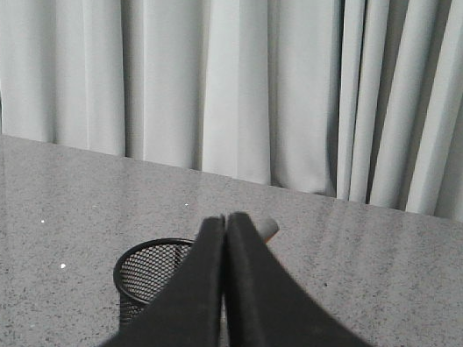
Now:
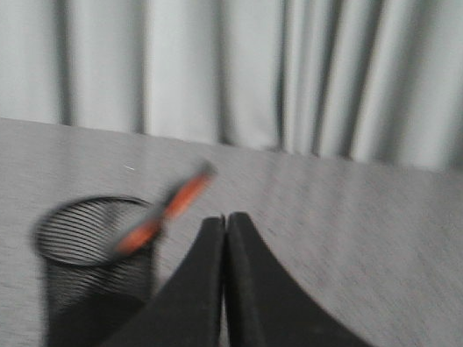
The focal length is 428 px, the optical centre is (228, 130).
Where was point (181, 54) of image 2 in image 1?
[238, 98]
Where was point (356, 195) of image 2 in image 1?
[408, 249]
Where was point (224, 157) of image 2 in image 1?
[274, 199]
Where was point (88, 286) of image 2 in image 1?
hidden
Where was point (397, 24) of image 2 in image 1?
[454, 78]
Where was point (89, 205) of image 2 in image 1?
[157, 246]
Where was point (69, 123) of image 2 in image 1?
[130, 155]
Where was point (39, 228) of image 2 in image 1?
[118, 266]
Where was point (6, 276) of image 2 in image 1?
[77, 303]
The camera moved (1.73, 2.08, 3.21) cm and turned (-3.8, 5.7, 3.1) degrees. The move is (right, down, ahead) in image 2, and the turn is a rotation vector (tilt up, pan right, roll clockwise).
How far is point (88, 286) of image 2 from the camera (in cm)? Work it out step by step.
Same point in image 1: hidden, so can't triangulate
Estimated depth ≈ 27.2 cm
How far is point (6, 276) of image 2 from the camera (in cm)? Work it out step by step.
Same point in image 1: (77, 303)
Lens distortion: small
With the camera's turn undone = (77, 303) rotated by (3.8, -5.7, -3.1) degrees = (41, 286)
Disparity in x = 41 - 6 = 35 px
Pixels from centre = 41 - 228 = -187 px
Depth = (focal length × move right - pixels from centre × move ahead) / disparity = (428 × 1.73 - (-187) × 3.21) / 35 = (740.44 - (-600.27)) / 35 = 1340.71 / 35 = 38.3 cm
